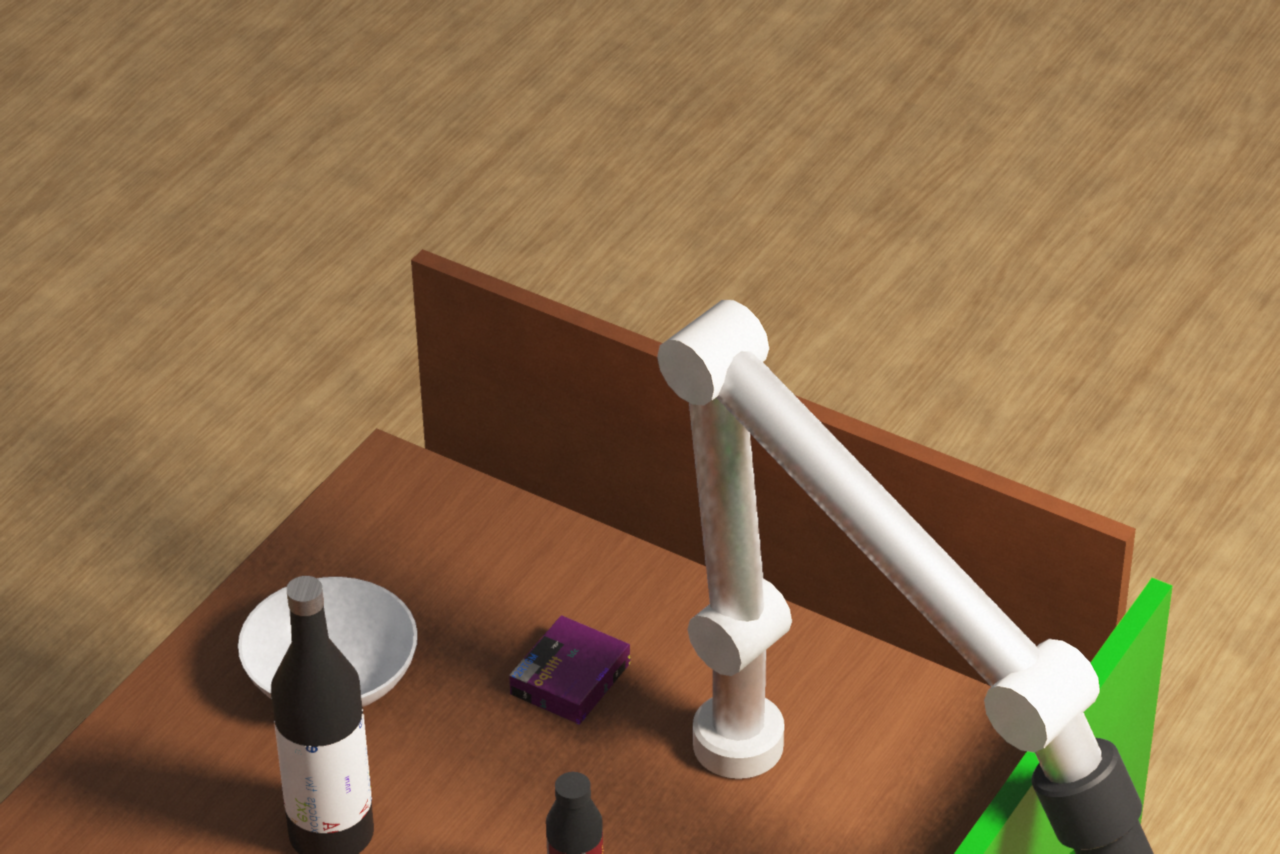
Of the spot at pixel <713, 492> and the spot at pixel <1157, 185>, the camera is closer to the spot at pixel <713, 492>.
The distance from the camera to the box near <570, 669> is 3.07 m.
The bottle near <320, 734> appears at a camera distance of 2.83 m.
